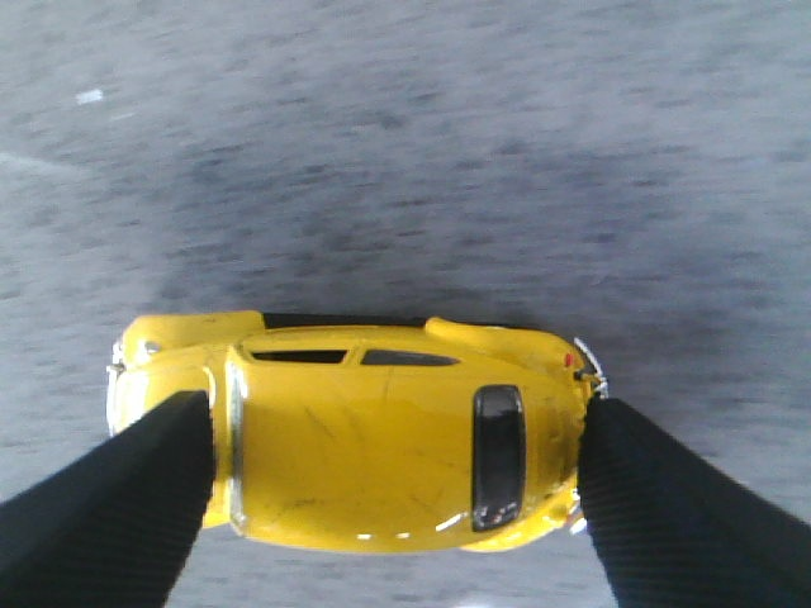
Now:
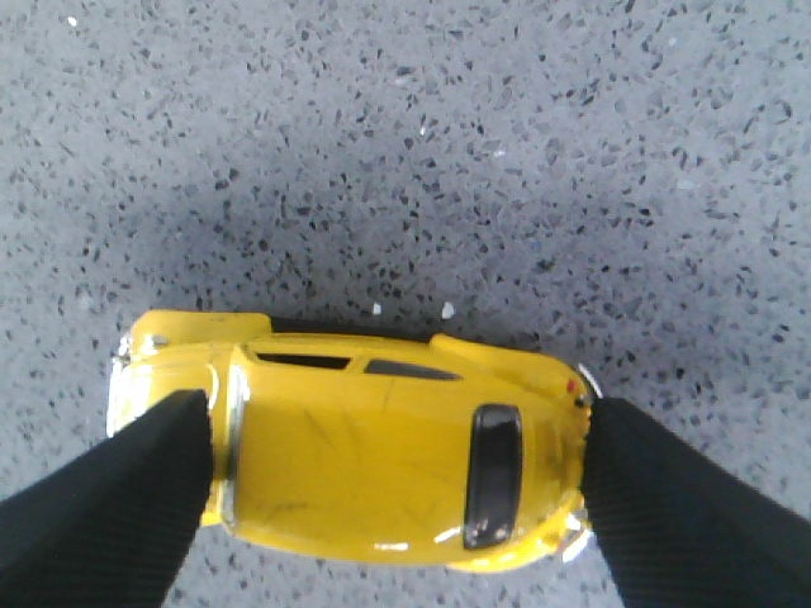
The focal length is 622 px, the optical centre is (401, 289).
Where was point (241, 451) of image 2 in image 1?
moved
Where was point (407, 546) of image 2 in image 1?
moved
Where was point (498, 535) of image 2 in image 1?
moved
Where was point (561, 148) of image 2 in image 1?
out of view
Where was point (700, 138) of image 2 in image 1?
out of view
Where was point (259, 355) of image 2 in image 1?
moved
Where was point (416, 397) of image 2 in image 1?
moved
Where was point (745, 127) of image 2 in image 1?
out of view
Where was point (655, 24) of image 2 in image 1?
out of view
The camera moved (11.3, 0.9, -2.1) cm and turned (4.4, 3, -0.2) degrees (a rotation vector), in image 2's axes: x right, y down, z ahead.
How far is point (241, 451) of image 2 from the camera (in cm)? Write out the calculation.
In image 1: it moved, so can't triangulate
Depth ~ 10.5 cm
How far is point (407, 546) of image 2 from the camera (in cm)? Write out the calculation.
In image 1: it moved, so can't triangulate
Depth ~ 10.2 cm
